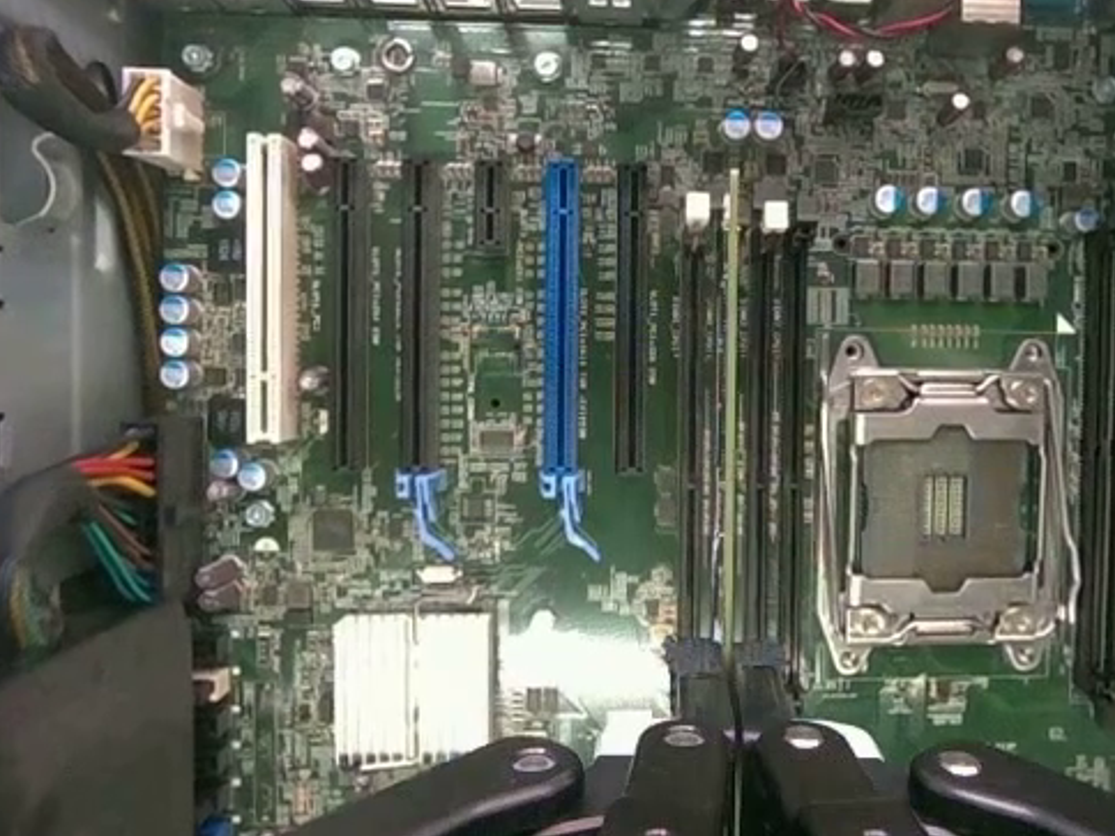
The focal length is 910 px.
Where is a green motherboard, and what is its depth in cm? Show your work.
Pixel: (395, 530)
Edge pixels: (209, 418), (1093, 405)
Span in the image = √((1093 − 209)² + (418 − 405)²) = 884 px
Physical span ≈ 26.3 cm
Distance = focal length × physical span / span in the image = 910 × 26.3 / 884 = 27.1 cm
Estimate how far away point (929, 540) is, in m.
0.276
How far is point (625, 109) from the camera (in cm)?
26.9
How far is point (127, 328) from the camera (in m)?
0.255
